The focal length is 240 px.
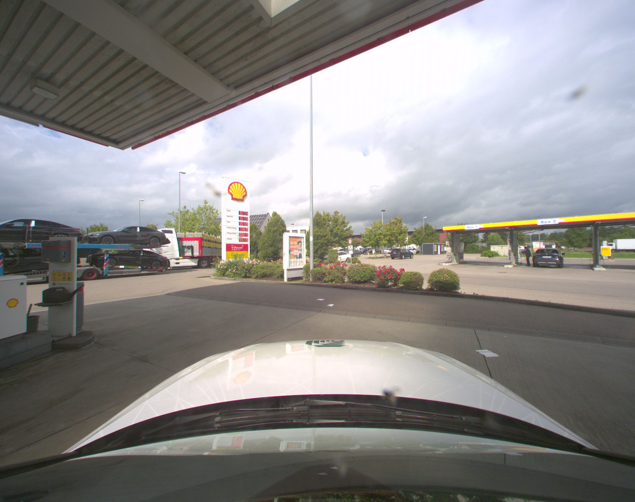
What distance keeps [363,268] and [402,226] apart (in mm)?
34603

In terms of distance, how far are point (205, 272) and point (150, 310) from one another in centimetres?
1542

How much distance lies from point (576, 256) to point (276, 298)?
39704 mm

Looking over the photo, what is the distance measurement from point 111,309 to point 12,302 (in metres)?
4.32

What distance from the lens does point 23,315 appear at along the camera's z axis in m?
3.44

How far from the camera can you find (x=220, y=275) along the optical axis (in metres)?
15.6

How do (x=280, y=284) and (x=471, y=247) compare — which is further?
(x=471, y=247)

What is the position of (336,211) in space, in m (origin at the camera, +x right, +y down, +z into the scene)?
(2.06, -5.29, 33.49)

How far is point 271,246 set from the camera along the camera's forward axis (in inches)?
1290

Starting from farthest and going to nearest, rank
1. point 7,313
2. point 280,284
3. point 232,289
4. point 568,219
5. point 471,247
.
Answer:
point 471,247
point 568,219
point 280,284
point 232,289
point 7,313

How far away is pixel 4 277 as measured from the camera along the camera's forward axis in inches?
129

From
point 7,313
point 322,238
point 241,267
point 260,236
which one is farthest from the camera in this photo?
point 260,236

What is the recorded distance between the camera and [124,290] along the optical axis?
10919 millimetres

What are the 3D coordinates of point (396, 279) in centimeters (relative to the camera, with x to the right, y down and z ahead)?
(302, 117, 956)

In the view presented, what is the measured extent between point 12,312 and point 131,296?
6678 mm

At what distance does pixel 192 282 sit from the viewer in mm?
13359

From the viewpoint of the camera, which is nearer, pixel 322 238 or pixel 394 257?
pixel 322 238

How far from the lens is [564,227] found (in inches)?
836

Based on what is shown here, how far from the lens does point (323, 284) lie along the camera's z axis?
1069cm

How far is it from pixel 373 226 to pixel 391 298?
31770mm

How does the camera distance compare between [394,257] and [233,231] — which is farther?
[394,257]

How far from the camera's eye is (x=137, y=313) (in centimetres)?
639

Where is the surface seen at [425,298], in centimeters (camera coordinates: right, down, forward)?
(332, 154, 763)
